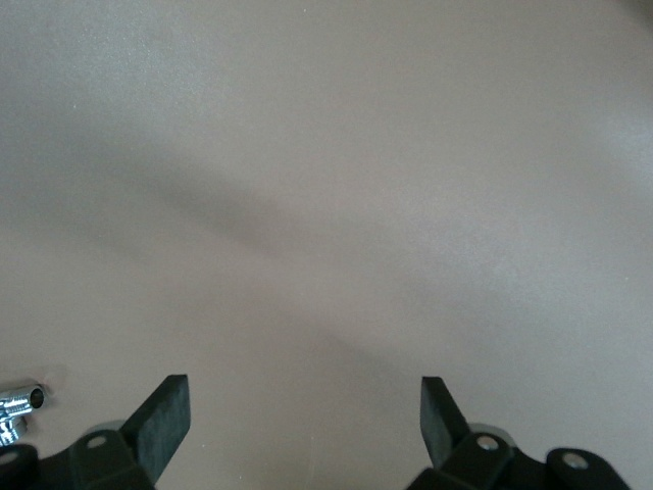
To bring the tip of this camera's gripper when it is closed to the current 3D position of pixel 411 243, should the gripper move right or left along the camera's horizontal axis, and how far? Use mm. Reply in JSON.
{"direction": "right", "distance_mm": 71}

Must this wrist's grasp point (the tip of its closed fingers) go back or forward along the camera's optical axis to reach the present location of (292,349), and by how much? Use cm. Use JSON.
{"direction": "forward", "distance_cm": 13.9}

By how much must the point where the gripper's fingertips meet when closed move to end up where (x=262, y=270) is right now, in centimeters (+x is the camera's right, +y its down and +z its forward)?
(-3.8, -4.7, 12.4)

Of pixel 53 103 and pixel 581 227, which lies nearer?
pixel 53 103

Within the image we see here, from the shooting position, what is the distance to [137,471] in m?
0.09

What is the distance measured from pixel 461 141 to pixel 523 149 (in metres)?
0.05

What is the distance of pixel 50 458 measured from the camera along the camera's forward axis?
105mm

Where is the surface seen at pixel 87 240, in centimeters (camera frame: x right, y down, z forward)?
(-16.9, -0.6, 27.4)

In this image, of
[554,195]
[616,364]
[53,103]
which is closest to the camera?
[53,103]

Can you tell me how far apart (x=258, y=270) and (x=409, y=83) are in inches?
6.59

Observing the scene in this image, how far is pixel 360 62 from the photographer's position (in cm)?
26.3

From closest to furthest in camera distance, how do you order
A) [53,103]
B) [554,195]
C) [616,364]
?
[53,103], [554,195], [616,364]

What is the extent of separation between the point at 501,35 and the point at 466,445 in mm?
267

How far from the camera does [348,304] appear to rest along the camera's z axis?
299mm

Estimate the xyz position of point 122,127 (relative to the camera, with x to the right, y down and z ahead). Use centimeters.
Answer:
(-13.7, -8.1, 26.0)

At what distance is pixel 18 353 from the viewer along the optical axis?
0.29 m

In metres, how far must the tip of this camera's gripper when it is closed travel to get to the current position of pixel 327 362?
0.15

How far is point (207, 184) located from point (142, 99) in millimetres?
68

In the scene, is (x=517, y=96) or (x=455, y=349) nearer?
(x=517, y=96)

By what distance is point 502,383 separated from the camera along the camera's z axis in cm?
32.4

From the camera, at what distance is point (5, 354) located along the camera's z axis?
11.31 inches

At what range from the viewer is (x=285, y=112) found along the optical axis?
0.873ft

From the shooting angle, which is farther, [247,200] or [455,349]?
[455,349]

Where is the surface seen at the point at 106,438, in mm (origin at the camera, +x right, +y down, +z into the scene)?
(-60, 51, 106)

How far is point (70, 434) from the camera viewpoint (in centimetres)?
30.5

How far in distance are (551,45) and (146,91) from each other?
0.28 meters

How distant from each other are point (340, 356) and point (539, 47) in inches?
10.38
